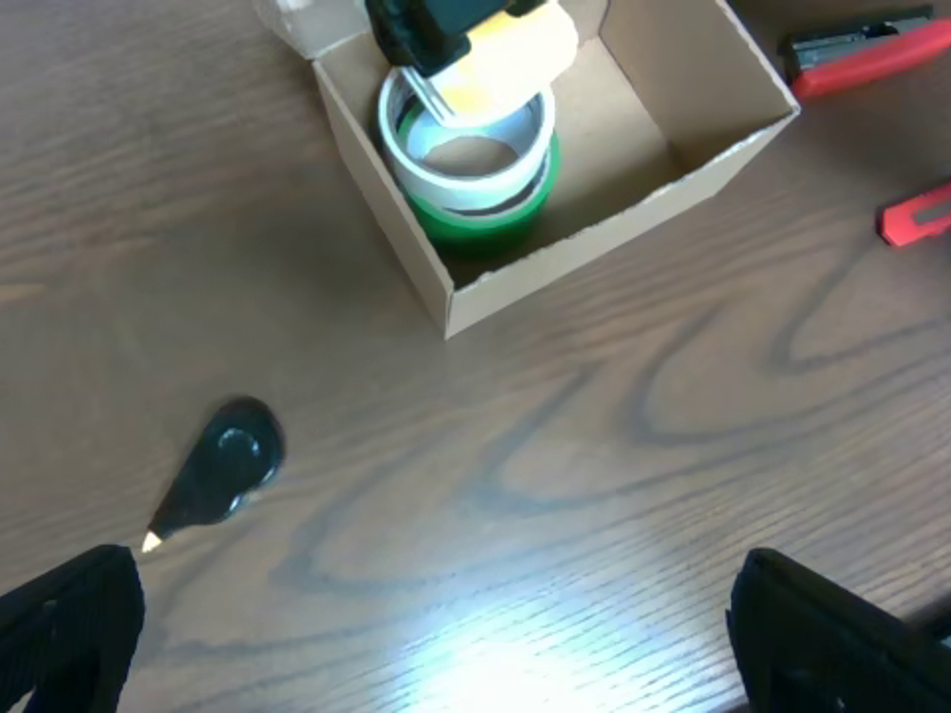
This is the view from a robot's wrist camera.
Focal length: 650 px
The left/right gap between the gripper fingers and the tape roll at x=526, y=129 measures five centimetres right.
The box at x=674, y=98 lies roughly thirty-seven centimetres from the fingertips.
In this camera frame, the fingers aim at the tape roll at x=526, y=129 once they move up.
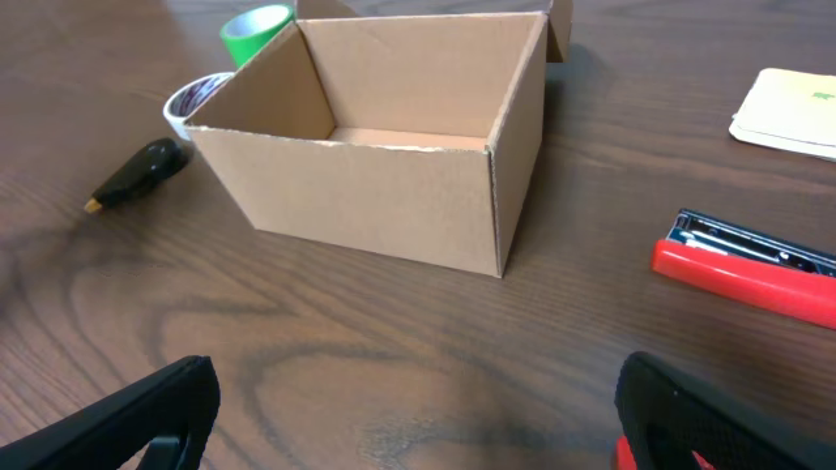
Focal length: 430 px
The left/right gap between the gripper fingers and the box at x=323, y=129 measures eight centimetres left.
